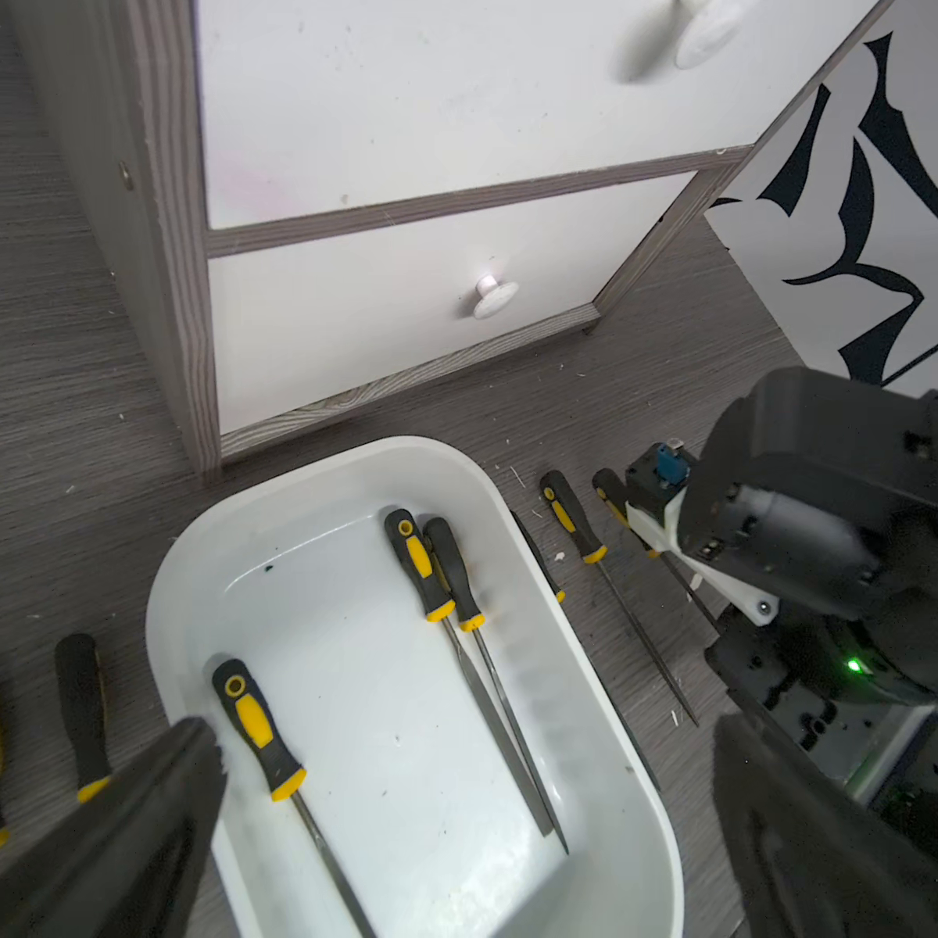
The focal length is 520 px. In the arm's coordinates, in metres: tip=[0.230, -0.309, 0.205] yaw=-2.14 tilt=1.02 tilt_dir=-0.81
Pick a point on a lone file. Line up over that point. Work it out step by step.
Lone file: at (257, 731)
Where the gripper would land: (314, 756)
Offset right in the picture: about -0.028 m
Offset up in the picture: about 0.008 m
Picture right, in the arm's axes = (cos(yaw), sin(yaw)) = (cos(-2.14), sin(-2.14)) = (-0.539, -0.842)
Picture up, in the arm's axes = (-sin(yaw), cos(yaw)) = (0.842, -0.539)
Move = offset right * picture right + offset up * picture up = -0.028 * (-0.539, -0.842) + 0.008 * (0.842, -0.539) = (0.022, 0.019) m
Target = tip + move = (0.230, -0.309) + (0.022, 0.019) = (0.252, -0.290) m
Distance to move = sqrt(0.022^2 + 0.019^2) = 0.029 m
Lined up to begin with (within 0.02 m)? 0.029 >= 0.02, so no
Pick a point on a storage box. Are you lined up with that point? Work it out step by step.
Storage box: at (163, 617)
Where the gripper would land: (314, 756)
Offset right in the picture: about -0.070 m
Offset up in the picture: about 0.042 m
Picture right, in the arm's axes = (cos(yaw), sin(yaw)) = (cos(-2.14), sin(-2.14)) = (-0.539, -0.842)
Picture up, in the arm's axes = (-sin(yaw), cos(yaw)) = (0.842, -0.539)
Move = offset right * picture right + offset up * picture up = -0.070 * (-0.539, -0.842) + 0.042 * (0.842, -0.539) = (0.073, 0.036) m
Target = tip + move = (0.230, -0.309) + (0.073, 0.036) = (0.303, -0.273) m
Distance to move = sqrt(0.073^2 + 0.036^2) = 0.081 m
Lined up (within 0.02 m)? 0.081 >= 0.02, so no
